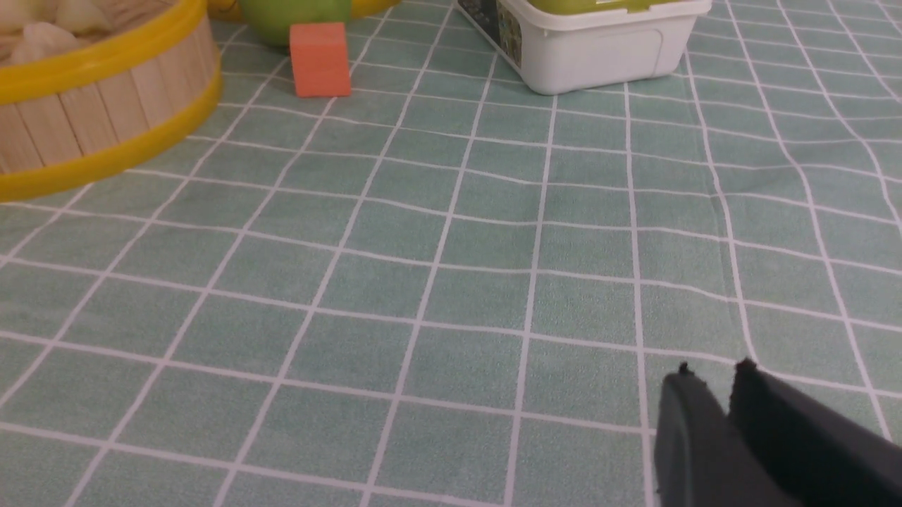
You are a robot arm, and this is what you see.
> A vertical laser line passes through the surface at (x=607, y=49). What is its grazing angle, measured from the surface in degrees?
9
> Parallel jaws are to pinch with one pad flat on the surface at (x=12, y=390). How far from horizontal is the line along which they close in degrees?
90
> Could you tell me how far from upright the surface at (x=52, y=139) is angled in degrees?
4
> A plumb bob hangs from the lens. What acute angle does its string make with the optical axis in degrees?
48
